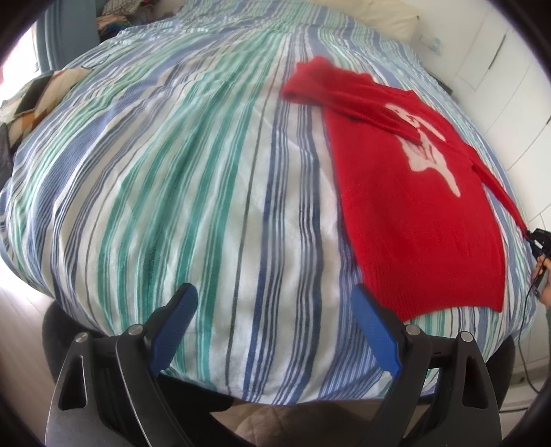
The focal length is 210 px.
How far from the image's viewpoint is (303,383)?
11.3 centimetres

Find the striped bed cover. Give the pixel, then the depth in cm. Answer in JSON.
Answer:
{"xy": [192, 178], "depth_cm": 15.6}

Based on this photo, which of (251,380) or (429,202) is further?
(429,202)

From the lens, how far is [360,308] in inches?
3.77

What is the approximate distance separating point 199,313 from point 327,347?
0.084 metres

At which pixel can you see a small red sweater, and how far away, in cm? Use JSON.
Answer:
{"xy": [414, 192], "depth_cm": 19.5}

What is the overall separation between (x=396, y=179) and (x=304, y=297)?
16.5 cm

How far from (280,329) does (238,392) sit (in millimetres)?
63

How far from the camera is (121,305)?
0.109 m

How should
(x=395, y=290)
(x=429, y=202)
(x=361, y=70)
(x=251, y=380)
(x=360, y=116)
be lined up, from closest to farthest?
(x=251, y=380), (x=395, y=290), (x=429, y=202), (x=360, y=116), (x=361, y=70)

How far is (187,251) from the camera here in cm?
12.9

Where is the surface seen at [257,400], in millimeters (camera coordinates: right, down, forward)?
(-11, 133, 121)

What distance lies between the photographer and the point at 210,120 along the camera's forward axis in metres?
0.194

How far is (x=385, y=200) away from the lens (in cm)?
18.1

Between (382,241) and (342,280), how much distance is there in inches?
2.00

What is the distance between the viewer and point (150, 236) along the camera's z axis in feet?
0.417

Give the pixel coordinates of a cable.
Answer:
(523, 310)

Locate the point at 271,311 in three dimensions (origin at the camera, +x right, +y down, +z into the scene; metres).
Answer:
(-0.001, 0.052, 0.123)

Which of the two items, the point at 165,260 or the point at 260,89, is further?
the point at 260,89

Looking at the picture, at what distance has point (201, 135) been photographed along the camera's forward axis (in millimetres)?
181
